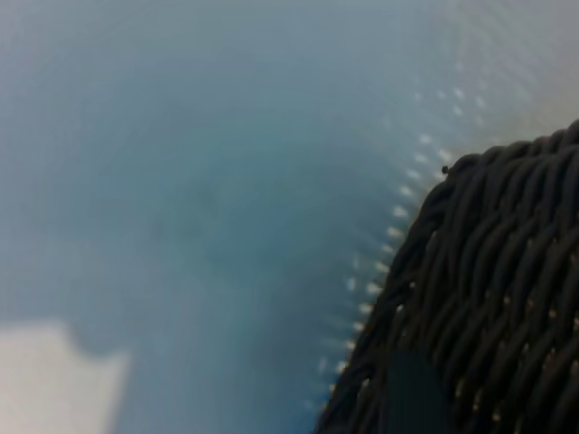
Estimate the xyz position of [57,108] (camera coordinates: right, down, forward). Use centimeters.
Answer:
(-5.8, -2.7, 12.8)

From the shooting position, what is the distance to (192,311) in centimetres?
15.8

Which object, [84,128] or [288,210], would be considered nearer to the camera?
[84,128]

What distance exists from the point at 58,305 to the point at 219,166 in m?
0.06

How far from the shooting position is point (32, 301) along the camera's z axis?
132 mm

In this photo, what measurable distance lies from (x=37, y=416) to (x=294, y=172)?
4.04 inches

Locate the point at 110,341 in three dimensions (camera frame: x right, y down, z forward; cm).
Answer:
(-5.0, 3.5, 14.5)

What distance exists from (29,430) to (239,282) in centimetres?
7.0

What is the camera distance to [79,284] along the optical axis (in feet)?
0.45

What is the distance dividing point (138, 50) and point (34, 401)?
0.318ft

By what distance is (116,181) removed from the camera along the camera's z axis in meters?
0.14

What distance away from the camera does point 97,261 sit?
0.14m

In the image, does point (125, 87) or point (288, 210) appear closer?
point (125, 87)

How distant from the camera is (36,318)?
13.3 centimetres

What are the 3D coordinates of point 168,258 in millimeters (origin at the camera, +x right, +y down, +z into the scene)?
(-36, 12, 151)

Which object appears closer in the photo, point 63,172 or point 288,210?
point 63,172

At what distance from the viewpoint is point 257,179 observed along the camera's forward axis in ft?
0.54

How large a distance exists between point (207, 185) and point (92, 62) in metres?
0.05

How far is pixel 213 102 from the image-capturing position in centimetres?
15.1

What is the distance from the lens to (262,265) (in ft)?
0.56

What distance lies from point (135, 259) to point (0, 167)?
0.136 ft
